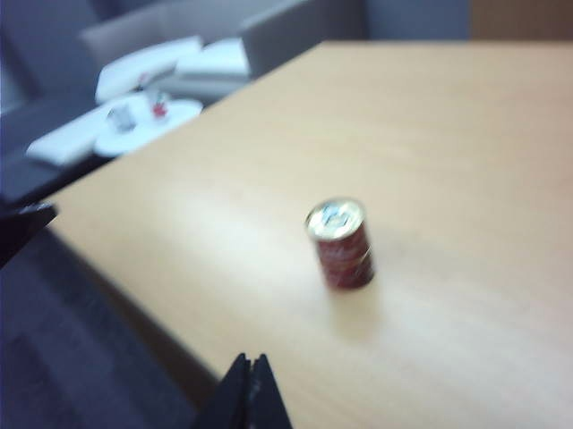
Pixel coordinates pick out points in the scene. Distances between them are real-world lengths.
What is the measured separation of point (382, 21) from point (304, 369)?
2048 millimetres

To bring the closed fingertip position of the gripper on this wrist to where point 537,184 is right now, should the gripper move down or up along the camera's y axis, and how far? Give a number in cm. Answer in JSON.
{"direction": "up", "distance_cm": 7.0}

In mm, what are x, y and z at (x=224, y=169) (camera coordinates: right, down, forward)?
(-111, -72, 670)

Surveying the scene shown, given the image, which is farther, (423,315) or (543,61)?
(543,61)

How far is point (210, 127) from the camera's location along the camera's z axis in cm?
82.9

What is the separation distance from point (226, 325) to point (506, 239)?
0.29 metres

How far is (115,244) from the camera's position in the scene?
56.2cm

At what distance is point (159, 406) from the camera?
1298 millimetres

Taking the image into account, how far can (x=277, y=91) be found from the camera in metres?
0.91

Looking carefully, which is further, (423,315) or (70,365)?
(70,365)

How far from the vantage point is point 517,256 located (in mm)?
385

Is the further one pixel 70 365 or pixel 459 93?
pixel 70 365

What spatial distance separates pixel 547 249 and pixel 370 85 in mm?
527

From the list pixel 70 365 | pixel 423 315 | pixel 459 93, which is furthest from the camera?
pixel 70 365

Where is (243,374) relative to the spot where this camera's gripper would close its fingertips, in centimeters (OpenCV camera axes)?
(-0.2, -0.2, -0.6)

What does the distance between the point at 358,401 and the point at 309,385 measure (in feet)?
0.14

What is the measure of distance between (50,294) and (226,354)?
188.7 centimetres

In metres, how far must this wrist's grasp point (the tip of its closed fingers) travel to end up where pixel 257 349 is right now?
0.28

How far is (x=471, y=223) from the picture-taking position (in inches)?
17.11

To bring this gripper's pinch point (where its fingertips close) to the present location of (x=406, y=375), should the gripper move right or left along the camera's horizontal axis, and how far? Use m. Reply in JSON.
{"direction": "right", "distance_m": 0.098}

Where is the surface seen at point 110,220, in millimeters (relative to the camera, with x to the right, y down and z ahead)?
(-275, 11, 621)

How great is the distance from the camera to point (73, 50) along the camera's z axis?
3183 mm

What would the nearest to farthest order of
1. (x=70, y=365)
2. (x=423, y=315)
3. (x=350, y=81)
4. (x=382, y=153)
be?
(x=423, y=315) → (x=382, y=153) → (x=350, y=81) → (x=70, y=365)

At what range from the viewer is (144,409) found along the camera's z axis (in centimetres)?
130.1

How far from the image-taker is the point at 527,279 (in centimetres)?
36.2

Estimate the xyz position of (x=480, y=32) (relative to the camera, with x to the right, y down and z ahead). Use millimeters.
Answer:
(602, -578, 1306)

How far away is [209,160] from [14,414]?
1.32 meters
